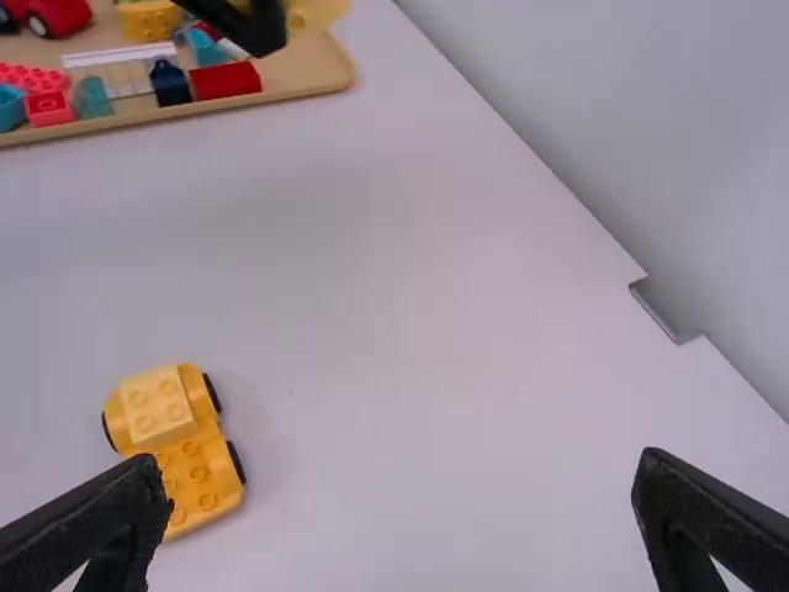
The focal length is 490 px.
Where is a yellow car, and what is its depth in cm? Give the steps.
Location: (179, 450)
Edge pixels: (141, 373), (213, 520)
Span in the image = √((213 − 141)² + (520 − 373)²) = 164 px
True span ≈ 9.1 cm
Distance from the camera = focal length × true span ÷ span in the image = 490 × 9.1 ÷ 164 = 27.2 cm
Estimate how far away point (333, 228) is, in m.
0.406
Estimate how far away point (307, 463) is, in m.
0.294
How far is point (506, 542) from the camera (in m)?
0.283
